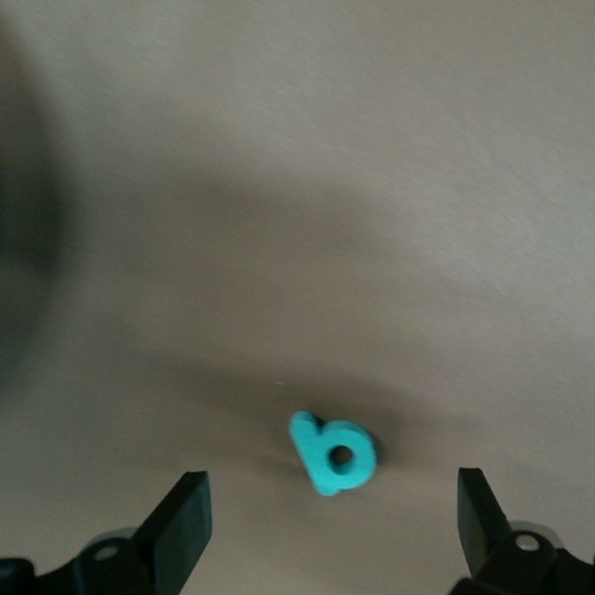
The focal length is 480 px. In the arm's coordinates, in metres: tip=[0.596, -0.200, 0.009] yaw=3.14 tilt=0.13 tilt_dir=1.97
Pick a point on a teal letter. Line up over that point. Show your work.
Teal letter: at (334, 454)
Going straight down, the gripper lands at: (336, 466)
Gap right in the picture ≈ 0.000 m
Gap up in the picture ≈ 0.003 m
Picture right, in the arm's axes = (cos(yaw), sin(yaw)) = (cos(3.14), sin(3.14)) = (-1.000, 0.002)
Picture up, in the arm's axes = (-sin(yaw), cos(yaw)) = (-0.002, -1.000)
Move = gap right · picture right + gap up · picture up = 0.000 · (-1.000, 0.002) + 0.003 · (-0.002, -1.000) = (0.000, -0.003) m
Target = tip + move = (0.596, -0.200) + (0.000, -0.003) = (0.596, -0.203) m
Distance to move = √(0.000² + (-0.003)²) = 0.003 m
Already lined up (within 0.02 m)? 0.003 < 0.02, so yes
